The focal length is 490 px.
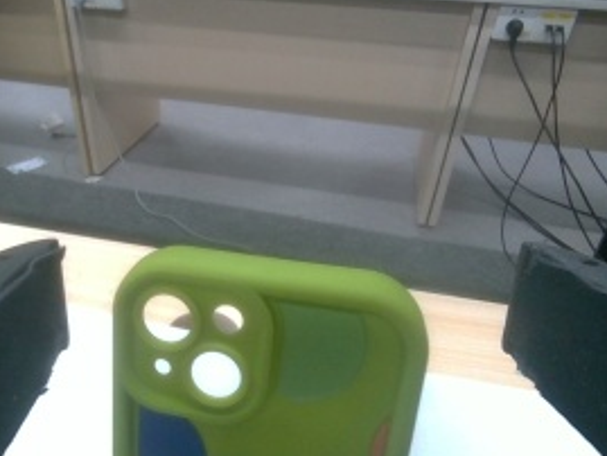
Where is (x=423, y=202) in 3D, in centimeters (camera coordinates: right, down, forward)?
(39.0, -8.7, 169.3)

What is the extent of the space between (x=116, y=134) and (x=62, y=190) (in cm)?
30.7

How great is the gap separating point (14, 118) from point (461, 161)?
1.958 metres

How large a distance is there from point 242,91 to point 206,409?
1493mm

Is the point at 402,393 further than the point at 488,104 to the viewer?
No

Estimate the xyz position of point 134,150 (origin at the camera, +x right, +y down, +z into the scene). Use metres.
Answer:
(-0.703, -0.324, 1.962)

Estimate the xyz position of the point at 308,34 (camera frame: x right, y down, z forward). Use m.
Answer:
(0.009, -0.552, 1.411)

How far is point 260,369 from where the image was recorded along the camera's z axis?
11.6 cm

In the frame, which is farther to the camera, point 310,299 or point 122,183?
point 122,183

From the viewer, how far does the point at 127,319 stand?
0.379 feet

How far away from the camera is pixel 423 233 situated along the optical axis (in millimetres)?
1652

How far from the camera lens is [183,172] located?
1.839m

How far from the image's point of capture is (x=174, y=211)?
1.614m

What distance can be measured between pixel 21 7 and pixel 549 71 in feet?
5.052

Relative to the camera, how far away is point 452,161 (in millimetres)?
1592

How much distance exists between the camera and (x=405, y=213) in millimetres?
1753

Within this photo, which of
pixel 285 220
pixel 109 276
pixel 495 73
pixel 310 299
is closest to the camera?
pixel 310 299

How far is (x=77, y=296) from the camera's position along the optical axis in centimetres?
33.5

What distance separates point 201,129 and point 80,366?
79.75 inches

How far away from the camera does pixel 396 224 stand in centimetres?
168.4

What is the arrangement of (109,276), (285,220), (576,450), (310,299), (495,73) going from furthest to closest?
(285,220) → (495,73) → (109,276) → (576,450) → (310,299)

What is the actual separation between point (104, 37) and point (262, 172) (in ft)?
2.440

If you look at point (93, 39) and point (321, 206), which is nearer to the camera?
point (93, 39)
